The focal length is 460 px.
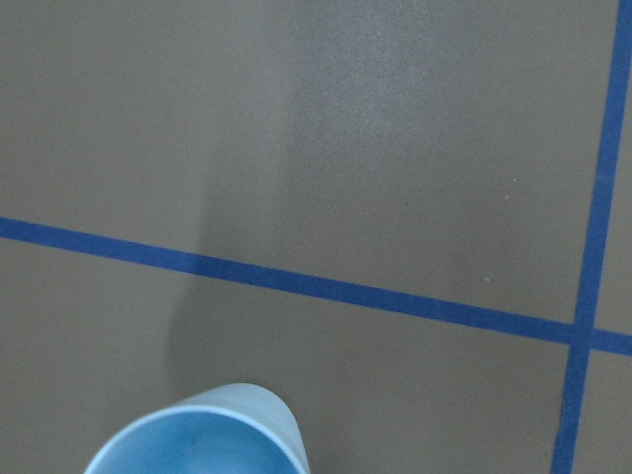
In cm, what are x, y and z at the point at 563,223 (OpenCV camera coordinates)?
(12.2, -0.6, 22.4)

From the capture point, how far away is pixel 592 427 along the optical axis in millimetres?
218

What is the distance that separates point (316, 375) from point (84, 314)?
119 millimetres

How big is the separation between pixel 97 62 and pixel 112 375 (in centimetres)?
15.9

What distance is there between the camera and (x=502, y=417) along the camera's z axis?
21.9cm

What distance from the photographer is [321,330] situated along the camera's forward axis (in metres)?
0.223

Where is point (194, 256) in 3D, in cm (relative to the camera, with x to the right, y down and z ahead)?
(-6.1, 1.0, 22.6)

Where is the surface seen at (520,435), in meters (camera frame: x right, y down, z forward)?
(0.098, 0.096, 0.218)

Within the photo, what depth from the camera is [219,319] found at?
8.83 inches

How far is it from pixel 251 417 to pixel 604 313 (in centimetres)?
17.9

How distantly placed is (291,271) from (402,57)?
0.122 metres

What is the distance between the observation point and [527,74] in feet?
0.752

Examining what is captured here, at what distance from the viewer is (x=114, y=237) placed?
0.228 metres

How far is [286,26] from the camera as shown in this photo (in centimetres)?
23.3

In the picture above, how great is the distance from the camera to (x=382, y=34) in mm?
232

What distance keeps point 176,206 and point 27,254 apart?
0.079m

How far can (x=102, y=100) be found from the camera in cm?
23.2

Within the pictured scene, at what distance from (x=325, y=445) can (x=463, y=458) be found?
0.067 meters
